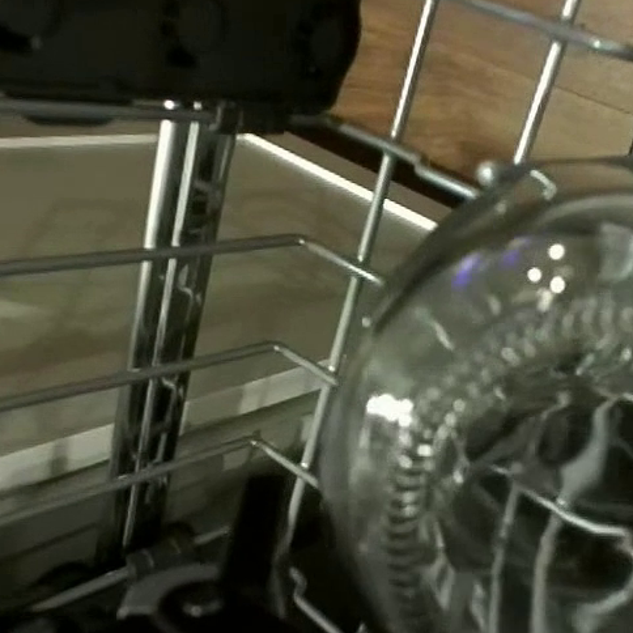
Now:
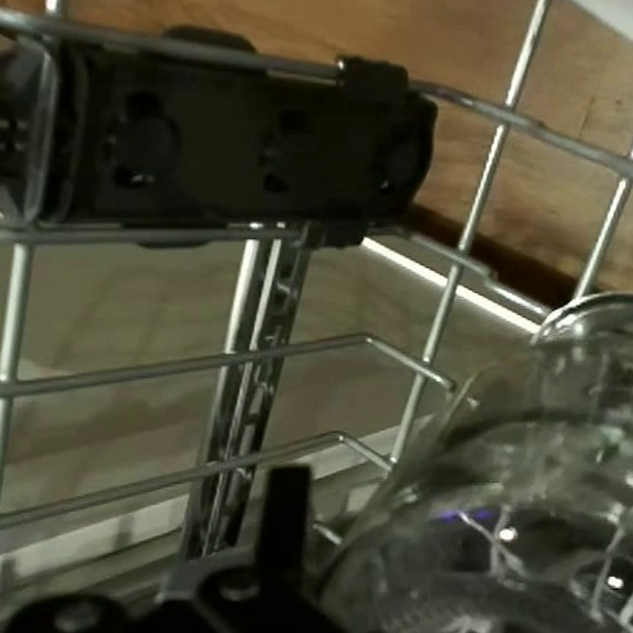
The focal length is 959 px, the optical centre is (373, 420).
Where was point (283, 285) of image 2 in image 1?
[204, 183]
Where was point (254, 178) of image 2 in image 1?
[156, 50]
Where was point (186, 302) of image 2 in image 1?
[132, 233]
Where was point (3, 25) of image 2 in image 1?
out of view
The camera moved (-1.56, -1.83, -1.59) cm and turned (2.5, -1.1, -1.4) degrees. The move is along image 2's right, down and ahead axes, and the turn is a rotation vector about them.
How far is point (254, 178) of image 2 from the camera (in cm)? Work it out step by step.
Same point in image 1: (156, 50)
Lens distortion: small
Without the rotation = (156, 50) rotated by (-2.5, 1.1, 1.4) degrees = (187, 94)
Disparity in y = 94 - 178 = -84 px
Pixels from centre = 94 - 420 = -326 px
Depth = (focal length * move down - pixels from centre * move ahead) / disparity = (959 * (-1.83) - (-326) * (-1.59)) / (-84) = (-1754.97 - 518.34) / (-84) = -2273.31 / (-84) = 27.1 cm
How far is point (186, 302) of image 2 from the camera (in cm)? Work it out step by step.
Same point in image 1: (132, 233)
Lens distortion: small
Without the rotation = (132, 233) rotated by (-2.5, 1.1, 1.4) degrees = (157, 271)
Disparity in y = 271 - 302 = -31 px
Pixels from centre = 271 - 420 = -149 px
Depth = (focal length * move down - pixels from centre * move ahead) / disparity = (959 * (-1.83) - (-149) * (-1.59)) / (-31) = (-1754.97 - 236.91) / (-31) = -1991.88 / (-31) = 64.3 cm
